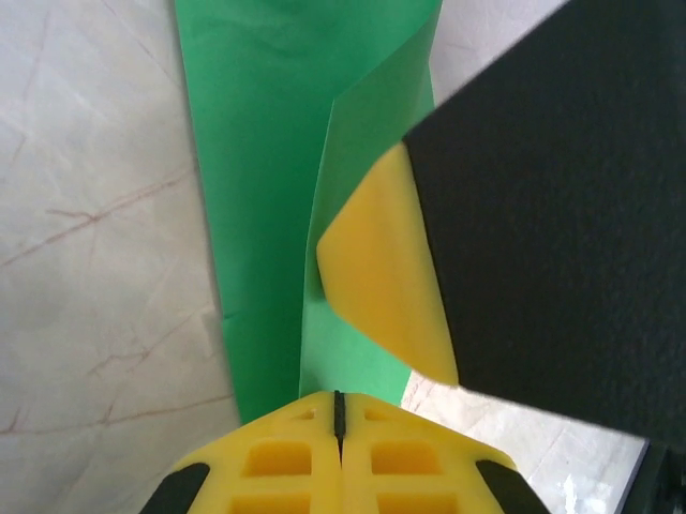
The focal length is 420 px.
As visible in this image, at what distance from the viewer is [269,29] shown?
106 mm

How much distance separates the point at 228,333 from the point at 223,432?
0.02 metres

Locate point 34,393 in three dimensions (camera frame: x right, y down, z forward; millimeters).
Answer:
(-54, 24, 75)

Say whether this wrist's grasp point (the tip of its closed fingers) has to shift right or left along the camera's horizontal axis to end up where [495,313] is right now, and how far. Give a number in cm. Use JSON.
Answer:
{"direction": "right", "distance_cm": 2.0}

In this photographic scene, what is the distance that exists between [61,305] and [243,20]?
0.08 meters

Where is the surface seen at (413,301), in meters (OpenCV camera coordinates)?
(0.011, 0.006, 0.063)

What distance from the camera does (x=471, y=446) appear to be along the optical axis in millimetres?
67

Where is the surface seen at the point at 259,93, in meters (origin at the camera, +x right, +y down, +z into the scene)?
(-0.019, -0.041, 0.105)

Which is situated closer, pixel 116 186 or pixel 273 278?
pixel 116 186

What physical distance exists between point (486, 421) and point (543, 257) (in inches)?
5.64

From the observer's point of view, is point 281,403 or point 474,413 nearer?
point 281,403

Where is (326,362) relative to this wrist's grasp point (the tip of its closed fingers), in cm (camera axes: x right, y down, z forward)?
(-0.3, -0.9, 1.4)

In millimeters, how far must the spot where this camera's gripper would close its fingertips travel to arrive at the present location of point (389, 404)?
15

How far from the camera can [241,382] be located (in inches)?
3.94

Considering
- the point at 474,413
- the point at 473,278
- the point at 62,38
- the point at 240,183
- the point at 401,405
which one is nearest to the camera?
the point at 473,278

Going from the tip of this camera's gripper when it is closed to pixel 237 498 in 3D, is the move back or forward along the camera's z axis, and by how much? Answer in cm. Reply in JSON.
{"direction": "back", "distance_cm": 3.5}

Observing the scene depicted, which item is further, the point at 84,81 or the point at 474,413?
the point at 474,413

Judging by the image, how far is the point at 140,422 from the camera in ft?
0.28

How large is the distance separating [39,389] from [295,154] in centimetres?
7.5

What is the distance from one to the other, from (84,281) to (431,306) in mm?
65

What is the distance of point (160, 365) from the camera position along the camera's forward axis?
0.291ft

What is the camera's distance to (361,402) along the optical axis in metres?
0.08

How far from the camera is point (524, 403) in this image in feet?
0.18

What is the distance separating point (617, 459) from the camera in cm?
27.3

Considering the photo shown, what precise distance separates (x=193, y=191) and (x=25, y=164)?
3.1 cm

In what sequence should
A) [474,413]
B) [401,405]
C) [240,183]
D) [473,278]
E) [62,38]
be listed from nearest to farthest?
1. [473,278]
2. [62,38]
3. [240,183]
4. [401,405]
5. [474,413]

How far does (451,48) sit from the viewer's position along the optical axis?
161mm
